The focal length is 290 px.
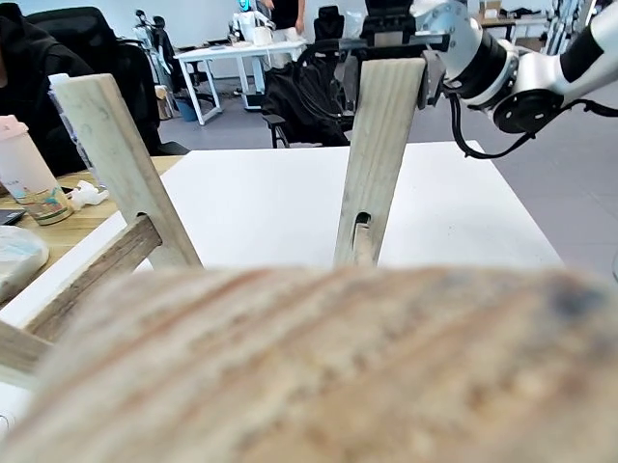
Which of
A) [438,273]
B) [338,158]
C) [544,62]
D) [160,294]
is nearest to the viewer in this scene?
[160,294]

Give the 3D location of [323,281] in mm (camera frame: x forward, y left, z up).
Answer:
(61, -1, -6)

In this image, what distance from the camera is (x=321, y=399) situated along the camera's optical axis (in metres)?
0.042

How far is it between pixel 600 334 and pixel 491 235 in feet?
1.304

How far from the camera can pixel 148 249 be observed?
0.564 ft

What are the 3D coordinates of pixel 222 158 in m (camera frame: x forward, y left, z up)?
(0.657, 0.214, 0.213)

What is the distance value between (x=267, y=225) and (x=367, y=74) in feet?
0.928

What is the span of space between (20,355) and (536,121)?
0.457m

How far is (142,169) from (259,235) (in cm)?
24.8

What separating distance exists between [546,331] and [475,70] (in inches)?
13.54

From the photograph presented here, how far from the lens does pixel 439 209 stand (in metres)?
0.448

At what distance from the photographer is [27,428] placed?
4.3cm

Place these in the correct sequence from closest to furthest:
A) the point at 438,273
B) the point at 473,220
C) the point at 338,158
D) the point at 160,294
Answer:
the point at 160,294, the point at 438,273, the point at 473,220, the point at 338,158

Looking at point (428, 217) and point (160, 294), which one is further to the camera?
point (428, 217)

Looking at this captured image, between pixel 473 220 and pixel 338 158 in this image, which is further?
pixel 338 158

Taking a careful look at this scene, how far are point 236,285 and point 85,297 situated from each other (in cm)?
10.1

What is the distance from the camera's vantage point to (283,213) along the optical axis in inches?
18.55

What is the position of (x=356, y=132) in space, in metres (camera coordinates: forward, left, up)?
(0.217, -0.029, 0.090)

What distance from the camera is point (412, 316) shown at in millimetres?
50

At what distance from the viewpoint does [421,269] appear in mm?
78

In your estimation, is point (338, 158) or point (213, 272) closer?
point (213, 272)

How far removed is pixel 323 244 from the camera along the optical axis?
1.317 feet

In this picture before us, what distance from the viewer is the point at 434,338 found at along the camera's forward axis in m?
0.046
